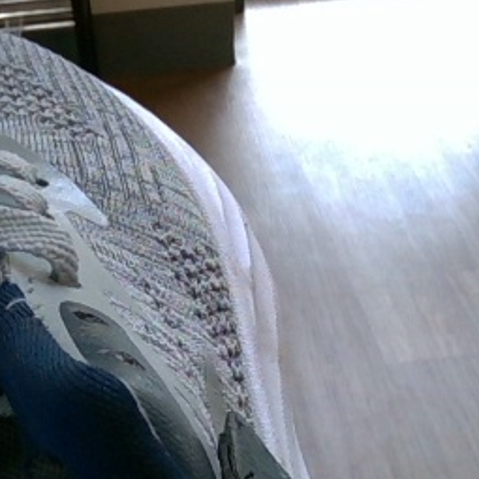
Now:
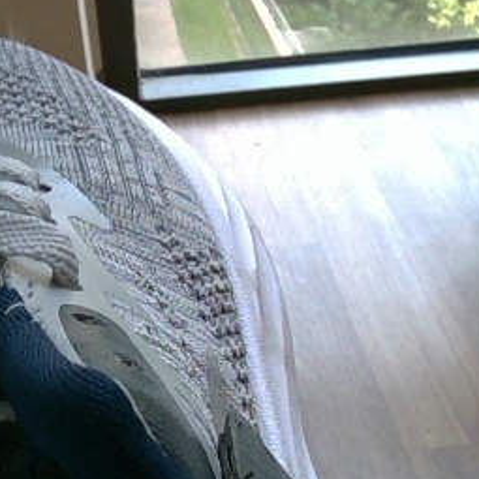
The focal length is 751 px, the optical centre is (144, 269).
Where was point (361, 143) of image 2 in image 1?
[368, 142]
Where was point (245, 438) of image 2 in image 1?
on the gripper
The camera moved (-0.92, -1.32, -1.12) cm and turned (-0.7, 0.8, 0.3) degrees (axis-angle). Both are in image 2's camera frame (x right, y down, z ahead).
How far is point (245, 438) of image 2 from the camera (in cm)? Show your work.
Match in image 1: it moves with the camera, so can't triangulate
Depth by eye: about 8.9 cm
